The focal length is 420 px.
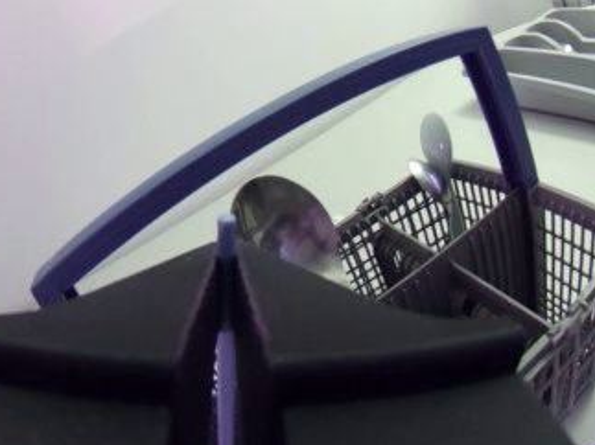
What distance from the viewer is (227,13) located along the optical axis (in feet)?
2.043

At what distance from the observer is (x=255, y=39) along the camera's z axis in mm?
657

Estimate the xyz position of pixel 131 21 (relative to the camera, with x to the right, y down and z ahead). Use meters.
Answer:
(-0.255, -0.312, 0.559)

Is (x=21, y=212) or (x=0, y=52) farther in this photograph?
(x=21, y=212)

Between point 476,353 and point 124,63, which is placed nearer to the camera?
point 476,353

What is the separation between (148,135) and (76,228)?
7.80 inches

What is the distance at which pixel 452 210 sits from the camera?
250 millimetres

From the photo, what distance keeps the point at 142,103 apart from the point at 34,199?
23.9cm

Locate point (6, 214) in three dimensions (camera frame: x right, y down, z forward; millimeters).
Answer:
(-462, 4, 555)

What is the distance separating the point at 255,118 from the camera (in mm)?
135

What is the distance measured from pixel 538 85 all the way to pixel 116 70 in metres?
0.599

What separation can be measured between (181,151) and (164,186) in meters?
0.558

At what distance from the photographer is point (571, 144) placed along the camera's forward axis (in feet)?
1.252

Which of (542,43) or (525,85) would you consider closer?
(525,85)

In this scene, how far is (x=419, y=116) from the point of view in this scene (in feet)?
2.049

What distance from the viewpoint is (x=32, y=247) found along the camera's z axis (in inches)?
23.20

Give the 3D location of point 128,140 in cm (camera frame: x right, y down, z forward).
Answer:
(-26.7, -12.6, 61.3)

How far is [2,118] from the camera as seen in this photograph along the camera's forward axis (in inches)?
20.14

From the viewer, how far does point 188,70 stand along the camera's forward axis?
0.623 metres

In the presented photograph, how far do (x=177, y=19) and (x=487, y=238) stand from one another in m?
0.587

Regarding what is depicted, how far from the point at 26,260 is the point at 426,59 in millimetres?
678

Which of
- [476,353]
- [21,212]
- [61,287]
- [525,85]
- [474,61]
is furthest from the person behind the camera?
[21,212]

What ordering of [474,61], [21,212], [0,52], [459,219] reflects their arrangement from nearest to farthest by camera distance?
[474,61]
[459,219]
[0,52]
[21,212]
